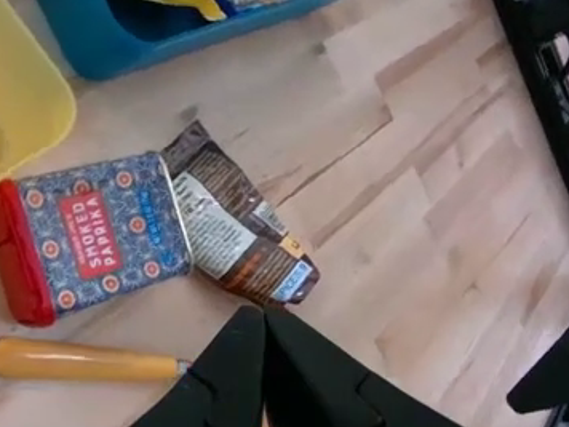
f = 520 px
Give the depth of pixel x=90, y=131 relative to the camera. Give it in mm. Just the number.
278
Find the distance between pixel x=459, y=147 and the camera. Give it in mm. Just the number.
540
How far does pixel x=419, y=392 lie from the point of view of this shot, in mm? Just the number.
436
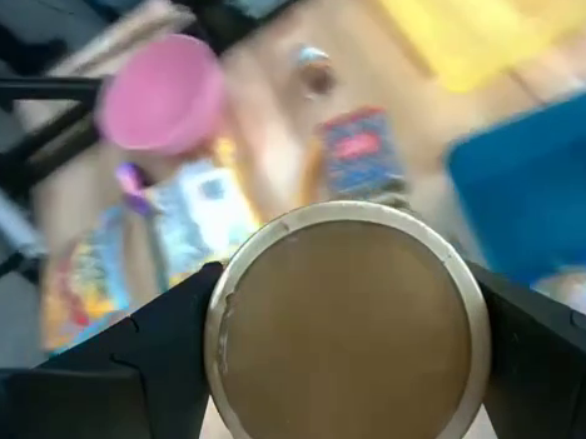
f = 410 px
Give the depth of the gold lid at x=346, y=324 relative to the camera. Give it in mm. Just the number.
82
Find the distance between pixel x=61, y=228 and the camera. Give it in mm. Just the number.
553
How far does pixel x=92, y=101 lie from the point of view of this shot, in mm? Just the number.
577
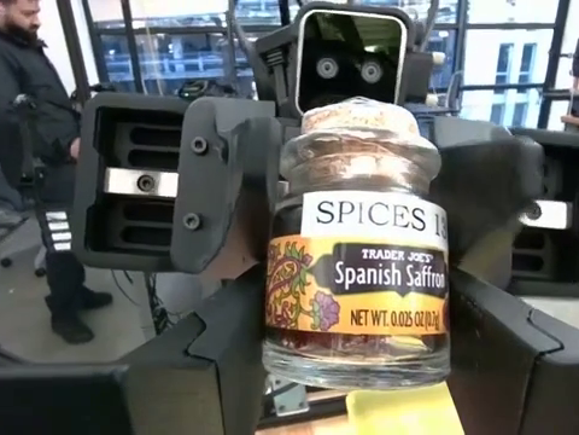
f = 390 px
Give the depth of the person at x=19, y=121 relative to the camera. Give it in mm. Just the number.
1565
Find the distance between pixel x=414, y=332 and the camera. Give it in mm. Just the number.
73
How far does pixel x=111, y=317 lie from the point of view of this shot, in mm? Just the number.
2317
